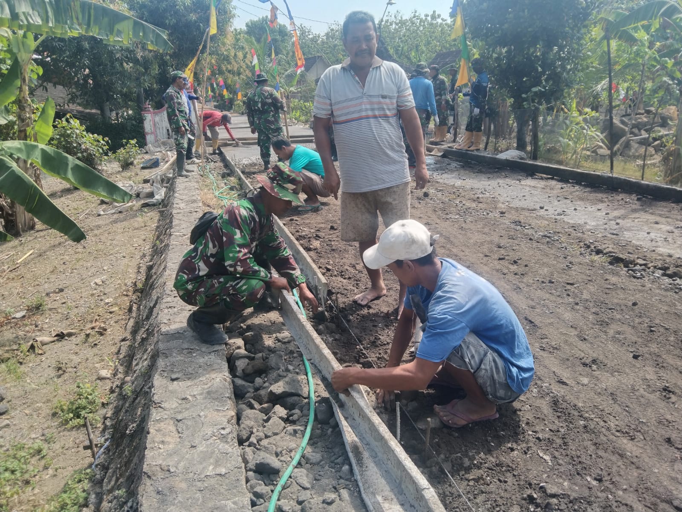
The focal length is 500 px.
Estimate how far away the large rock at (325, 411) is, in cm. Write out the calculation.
Edges: (324, 398), (324, 424)
True size: about 15.1 cm
Size in the image = 424 - 398 = 26 px
Distance from the camera = focal length * true size / size in the image = 500 * 15.1 / 26 = 290.4 cm
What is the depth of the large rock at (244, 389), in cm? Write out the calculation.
Edges: (233, 388), (254, 388)
True size: about 13.2 cm
Size in the image = 254 - 233 = 21 px
Distance from the camera = focal length * true size / size in the image = 500 * 13.2 / 21 = 314.3 cm
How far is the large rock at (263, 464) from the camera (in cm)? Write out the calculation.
Edges: (249, 461), (280, 470)
True size: about 15.6 cm
Size in the image = sqrt((280 - 249)^2 + (470 - 461)^2) = 32 px
Distance from the camera = focal length * true size / size in the image = 500 * 15.6 / 32 = 243.8 cm
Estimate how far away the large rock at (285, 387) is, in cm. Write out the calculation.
Edges: (267, 393), (307, 388)
True size: about 24.6 cm
Size in the image = sqrt((307 - 267)^2 + (393 - 388)^2) = 40 px
Distance from the camera = focal length * true size / size in the image = 500 * 24.6 / 40 = 307.5 cm
